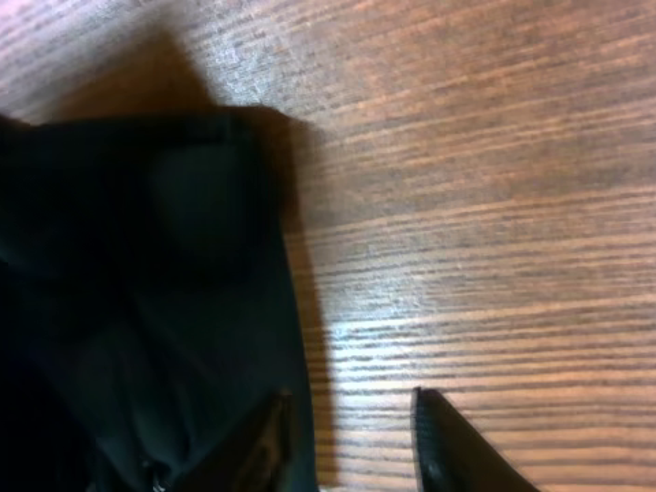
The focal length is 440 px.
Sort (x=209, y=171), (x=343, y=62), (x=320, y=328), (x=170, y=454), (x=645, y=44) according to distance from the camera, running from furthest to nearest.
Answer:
(x=170, y=454) → (x=320, y=328) → (x=209, y=171) → (x=343, y=62) → (x=645, y=44)

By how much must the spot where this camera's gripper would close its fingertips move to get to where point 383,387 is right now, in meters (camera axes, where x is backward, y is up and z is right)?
(-0.064, -0.016, 0.015)

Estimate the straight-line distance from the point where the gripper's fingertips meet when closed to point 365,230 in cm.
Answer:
5.6

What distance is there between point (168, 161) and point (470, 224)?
93 mm

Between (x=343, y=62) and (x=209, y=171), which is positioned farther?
(x=209, y=171)

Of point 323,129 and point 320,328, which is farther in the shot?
point 320,328

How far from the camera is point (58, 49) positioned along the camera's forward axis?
5.81 inches

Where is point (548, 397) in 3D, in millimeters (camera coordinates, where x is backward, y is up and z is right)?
(-135, -47, 69)

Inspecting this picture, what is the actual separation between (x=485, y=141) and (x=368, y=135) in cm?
3.1

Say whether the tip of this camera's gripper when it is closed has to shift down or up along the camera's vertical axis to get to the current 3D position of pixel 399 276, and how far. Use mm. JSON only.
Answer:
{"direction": "up", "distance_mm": 25}

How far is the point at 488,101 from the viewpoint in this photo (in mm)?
106

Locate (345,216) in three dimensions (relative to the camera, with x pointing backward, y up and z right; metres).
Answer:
(-0.134, 0.009, 0.005)

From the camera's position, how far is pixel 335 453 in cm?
18.5

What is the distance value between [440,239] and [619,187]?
4.6 centimetres

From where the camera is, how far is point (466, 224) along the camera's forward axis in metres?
0.121

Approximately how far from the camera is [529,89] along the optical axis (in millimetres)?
101

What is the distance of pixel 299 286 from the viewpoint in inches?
6.00

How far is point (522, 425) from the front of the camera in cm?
14.3

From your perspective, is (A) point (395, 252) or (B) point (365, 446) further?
(B) point (365, 446)

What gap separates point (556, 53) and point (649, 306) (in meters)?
0.070

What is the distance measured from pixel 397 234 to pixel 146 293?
9.5 centimetres

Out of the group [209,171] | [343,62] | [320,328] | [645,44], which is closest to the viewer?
[645,44]

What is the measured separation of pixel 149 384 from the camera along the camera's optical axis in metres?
0.178

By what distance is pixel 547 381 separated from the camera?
0.435ft

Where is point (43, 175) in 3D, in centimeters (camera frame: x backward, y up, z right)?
(-15.6, 2.4, -9.7)

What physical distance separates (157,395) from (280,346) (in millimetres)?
60

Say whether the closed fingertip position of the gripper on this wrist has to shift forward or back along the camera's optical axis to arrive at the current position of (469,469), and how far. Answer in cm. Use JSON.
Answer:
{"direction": "back", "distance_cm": 3.1}
